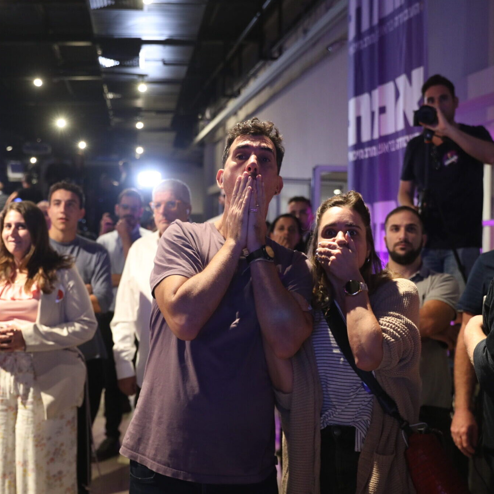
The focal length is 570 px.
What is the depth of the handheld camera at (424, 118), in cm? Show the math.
Opposite edges: (426, 104), (426, 143)
Real span: about 19.6 cm
Span in the image = 143 - 104 = 39 px
Distance from the camera = focal length * real span / span in the image = 570 * 19.6 / 39 = 286.5 cm
